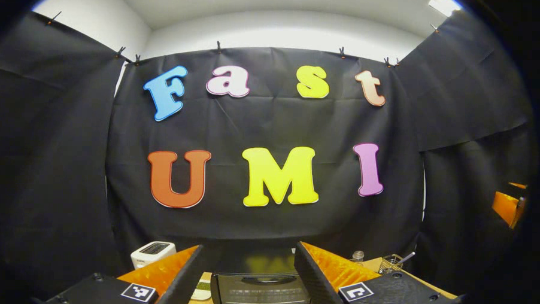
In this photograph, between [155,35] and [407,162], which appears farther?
[155,35]

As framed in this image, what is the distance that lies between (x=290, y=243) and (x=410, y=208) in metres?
0.71

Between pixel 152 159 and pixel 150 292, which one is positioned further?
pixel 152 159

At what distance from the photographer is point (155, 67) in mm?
871

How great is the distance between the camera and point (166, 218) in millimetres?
714

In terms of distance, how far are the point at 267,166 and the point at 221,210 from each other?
0.30 m

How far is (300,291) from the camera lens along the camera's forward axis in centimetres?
39.4

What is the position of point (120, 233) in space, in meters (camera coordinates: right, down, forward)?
(-0.731, 0.449, 0.642)

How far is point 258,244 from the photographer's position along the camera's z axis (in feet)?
2.41

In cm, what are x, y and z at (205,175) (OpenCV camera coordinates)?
(-28.3, 11.6, 79.6)

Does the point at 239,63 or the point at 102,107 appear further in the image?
the point at 239,63

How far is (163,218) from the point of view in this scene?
0.71 meters

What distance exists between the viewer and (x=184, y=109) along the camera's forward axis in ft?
2.81

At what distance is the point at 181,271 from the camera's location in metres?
0.09

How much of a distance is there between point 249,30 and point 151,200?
61.58 inches

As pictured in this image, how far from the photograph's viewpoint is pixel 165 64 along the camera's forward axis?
890mm

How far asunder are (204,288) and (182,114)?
2.881 feet
